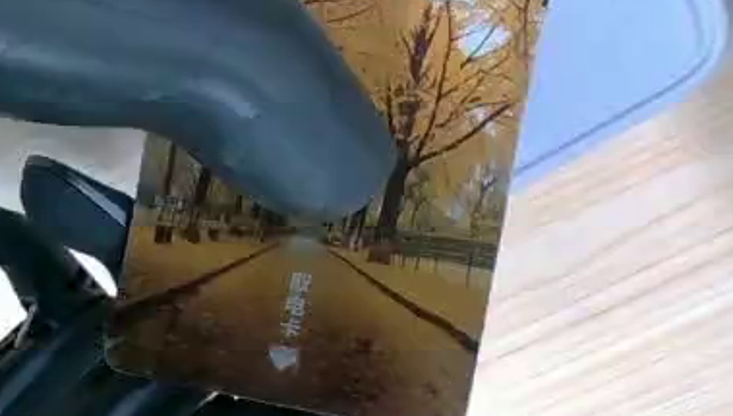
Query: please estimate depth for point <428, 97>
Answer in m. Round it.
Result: Maybe 0.12 metres.
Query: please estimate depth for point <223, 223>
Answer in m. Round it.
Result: Maybe 0.13 metres.
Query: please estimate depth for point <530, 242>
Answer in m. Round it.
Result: Maybe 0.22 metres.
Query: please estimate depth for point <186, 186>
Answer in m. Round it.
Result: Maybe 0.13 metres.
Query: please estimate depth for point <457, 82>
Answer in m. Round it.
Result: Maybe 0.12 metres.
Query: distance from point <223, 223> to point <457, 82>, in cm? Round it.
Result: I get 4 centimetres.
